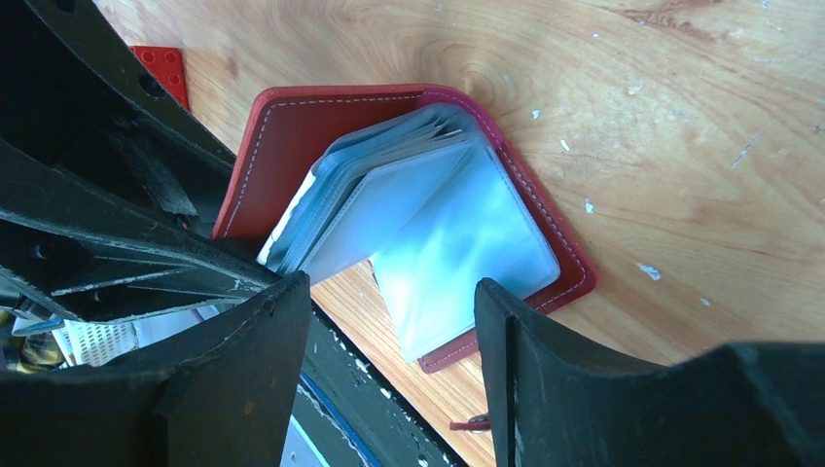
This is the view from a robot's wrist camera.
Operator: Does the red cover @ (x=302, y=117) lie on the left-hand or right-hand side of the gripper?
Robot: With respect to the fingers, the red cover @ (x=302, y=117) is located on the left.
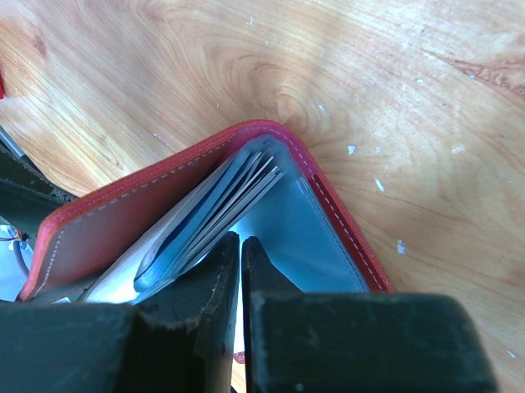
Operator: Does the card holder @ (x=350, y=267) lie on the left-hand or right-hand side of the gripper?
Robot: With respect to the fingers, the card holder @ (x=350, y=267) is located on the right.
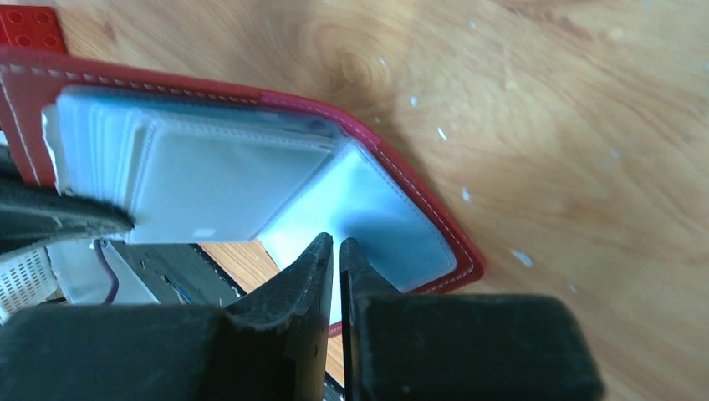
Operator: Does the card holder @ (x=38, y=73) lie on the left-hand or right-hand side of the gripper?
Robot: With respect to the fingers, the card holder @ (x=38, y=73) is located on the left.
